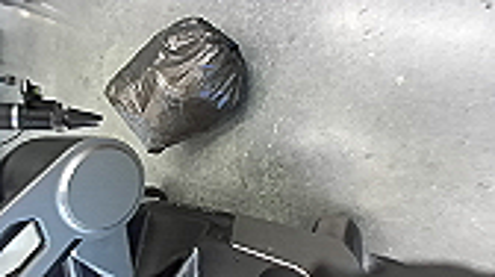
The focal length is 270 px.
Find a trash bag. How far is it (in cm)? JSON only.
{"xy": [175, 92], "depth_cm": 58.8}
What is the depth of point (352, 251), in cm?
45.2
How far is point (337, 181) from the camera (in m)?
0.588
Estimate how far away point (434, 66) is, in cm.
50.7
